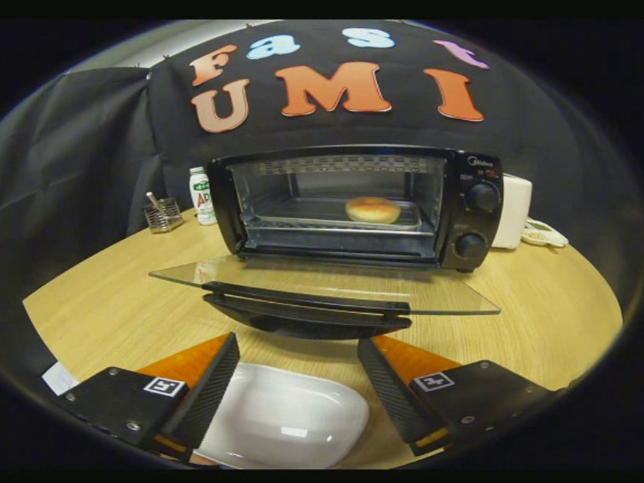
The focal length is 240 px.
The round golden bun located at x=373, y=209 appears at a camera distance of 30.3 centimeters.
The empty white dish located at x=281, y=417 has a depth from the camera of 12.3 centimeters.
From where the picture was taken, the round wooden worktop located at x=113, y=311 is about 22.9 centimeters away.
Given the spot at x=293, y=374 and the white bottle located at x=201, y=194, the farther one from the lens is the white bottle located at x=201, y=194.
